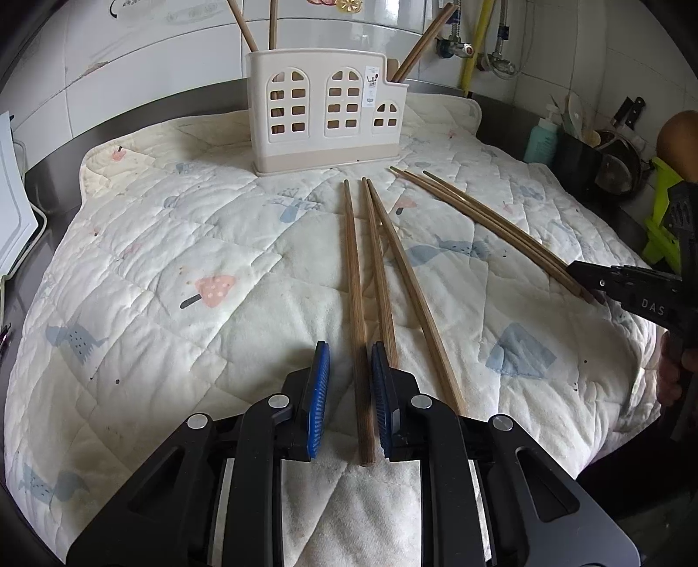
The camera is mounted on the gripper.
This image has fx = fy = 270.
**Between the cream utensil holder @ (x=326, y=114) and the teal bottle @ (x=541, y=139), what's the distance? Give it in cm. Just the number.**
48.2

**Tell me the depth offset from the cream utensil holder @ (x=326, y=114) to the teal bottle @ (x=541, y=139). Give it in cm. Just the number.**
16.0

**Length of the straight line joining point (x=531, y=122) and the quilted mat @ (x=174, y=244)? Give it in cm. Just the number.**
76.4

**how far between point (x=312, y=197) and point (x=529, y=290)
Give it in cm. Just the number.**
20.0

